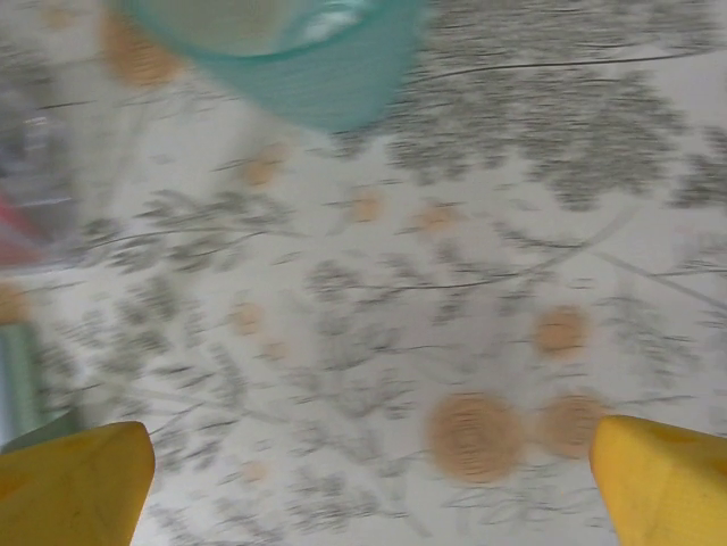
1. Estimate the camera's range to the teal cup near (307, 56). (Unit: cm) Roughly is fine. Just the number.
18
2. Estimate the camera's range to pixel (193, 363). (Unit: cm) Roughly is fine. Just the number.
19
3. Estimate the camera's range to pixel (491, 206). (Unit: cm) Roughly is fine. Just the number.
18
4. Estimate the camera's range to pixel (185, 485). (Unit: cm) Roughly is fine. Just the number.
20
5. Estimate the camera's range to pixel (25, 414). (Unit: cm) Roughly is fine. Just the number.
20
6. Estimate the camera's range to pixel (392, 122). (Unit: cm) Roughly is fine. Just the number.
18
